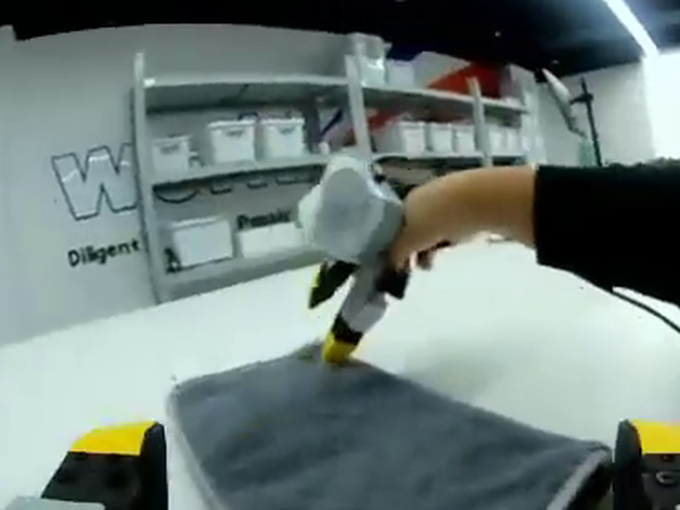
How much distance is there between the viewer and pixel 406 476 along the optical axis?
0.197 m

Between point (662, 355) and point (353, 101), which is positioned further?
point (353, 101)

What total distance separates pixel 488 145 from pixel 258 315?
3.265m

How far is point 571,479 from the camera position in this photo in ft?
0.458

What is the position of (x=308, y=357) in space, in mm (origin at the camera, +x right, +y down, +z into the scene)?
(-37, 114, 424)

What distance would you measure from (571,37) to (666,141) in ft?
5.595

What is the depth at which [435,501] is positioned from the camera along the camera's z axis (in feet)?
0.560

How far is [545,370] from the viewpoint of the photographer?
314mm

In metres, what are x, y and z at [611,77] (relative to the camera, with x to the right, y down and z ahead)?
(3.474, -2.369, 3.770)

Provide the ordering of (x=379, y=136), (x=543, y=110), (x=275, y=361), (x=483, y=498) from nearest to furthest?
(x=483, y=498) < (x=275, y=361) < (x=379, y=136) < (x=543, y=110)

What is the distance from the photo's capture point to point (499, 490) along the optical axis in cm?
16.2

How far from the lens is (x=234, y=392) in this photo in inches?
14.01

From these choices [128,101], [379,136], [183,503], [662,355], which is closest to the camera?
[183,503]

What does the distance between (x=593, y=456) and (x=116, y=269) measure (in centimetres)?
265.4

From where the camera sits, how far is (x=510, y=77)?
12.828ft

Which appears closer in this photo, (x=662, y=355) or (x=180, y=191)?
(x=662, y=355)

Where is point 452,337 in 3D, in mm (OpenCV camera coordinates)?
(134, 100, 447)

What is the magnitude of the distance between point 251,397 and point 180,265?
2.035m

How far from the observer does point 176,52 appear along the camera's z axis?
243.7 cm

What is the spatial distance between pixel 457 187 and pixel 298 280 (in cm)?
74.4

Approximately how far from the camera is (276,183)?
2.800 meters

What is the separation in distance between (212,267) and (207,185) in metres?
0.649

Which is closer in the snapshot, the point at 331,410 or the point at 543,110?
the point at 331,410
